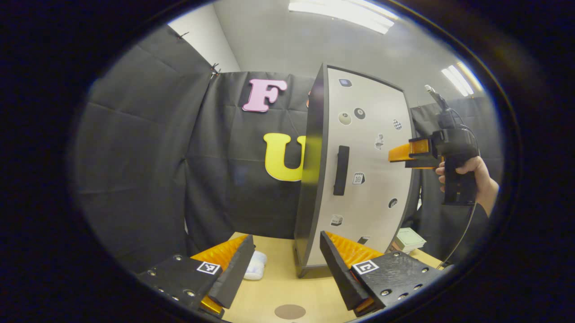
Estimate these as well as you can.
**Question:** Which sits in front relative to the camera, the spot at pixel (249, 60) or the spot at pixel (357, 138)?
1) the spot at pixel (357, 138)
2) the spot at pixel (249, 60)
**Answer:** 1) the spot at pixel (357, 138)

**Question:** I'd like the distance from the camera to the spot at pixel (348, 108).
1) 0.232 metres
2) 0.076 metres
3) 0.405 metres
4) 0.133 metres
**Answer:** 3) 0.405 metres

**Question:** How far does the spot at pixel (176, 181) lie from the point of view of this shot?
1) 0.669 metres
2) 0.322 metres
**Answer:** 1) 0.669 metres

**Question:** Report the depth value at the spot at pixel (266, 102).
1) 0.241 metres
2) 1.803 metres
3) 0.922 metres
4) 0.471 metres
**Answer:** 3) 0.922 metres

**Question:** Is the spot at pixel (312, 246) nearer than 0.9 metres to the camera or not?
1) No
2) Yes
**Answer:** 2) Yes

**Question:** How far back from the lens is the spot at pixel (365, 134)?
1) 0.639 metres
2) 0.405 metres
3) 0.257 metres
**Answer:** 2) 0.405 metres

